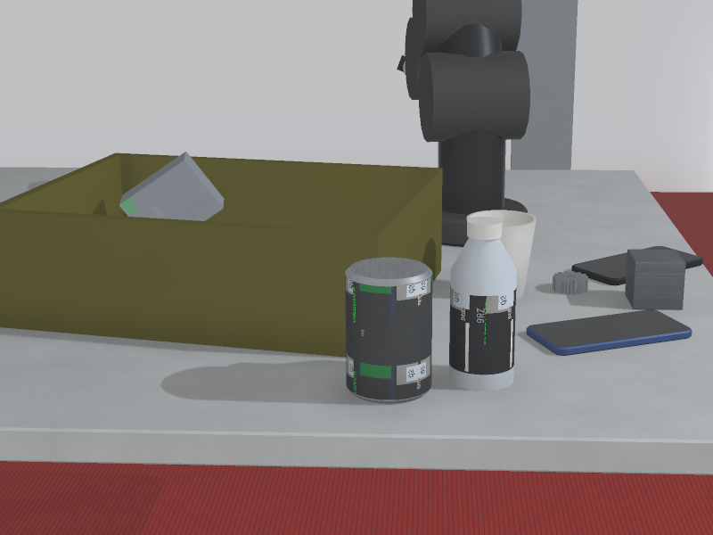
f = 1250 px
<question>delta depth the gear located at (569, 283) vs the bottle located at (482, 310)?</question>
<answer>roughly 0.28 m</answer>
<question>delta depth the box located at (174, 193) vs the phone located at (608, 332)?</question>
<answer>roughly 0.20 m</answer>
<question>delta depth the surface at (701, 248) vs the surface at (659, 281)?</question>
<answer>roughly 3.44 m</answer>
